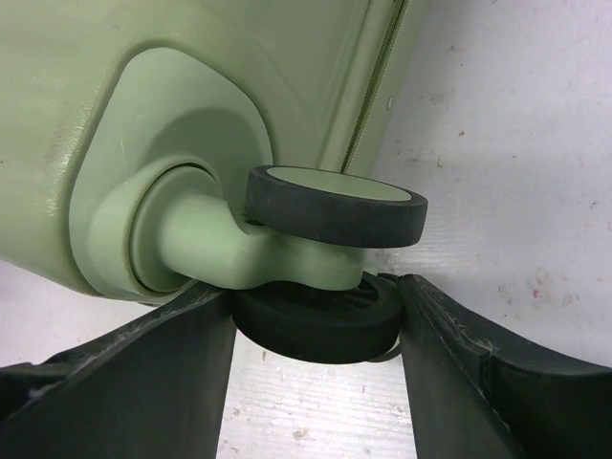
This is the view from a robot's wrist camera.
Which is closest to the camera between pixel (489,140) and pixel (117,66)?
That would be pixel (117,66).
Depth to pixel (195,245), please. (Unit: mm)
It's about 113 mm away.
Could you estimate how far pixel (567,122) is from the camera? (Unit: mm)
Around 293 mm.
Please give distance of pixel (567,122) from pixel (491,205). (Unit: mm)
Roughly 81 mm in a straight line.
